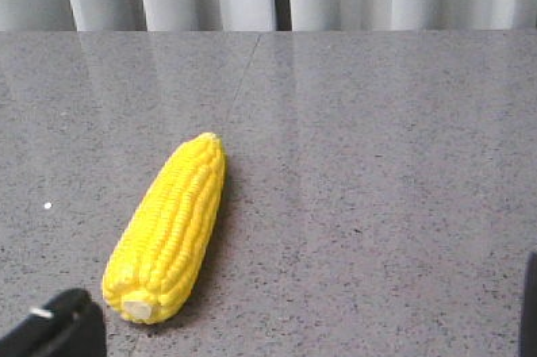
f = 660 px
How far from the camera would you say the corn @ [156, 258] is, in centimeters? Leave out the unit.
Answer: 37.6
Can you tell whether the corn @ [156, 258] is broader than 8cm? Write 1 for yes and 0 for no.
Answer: 0
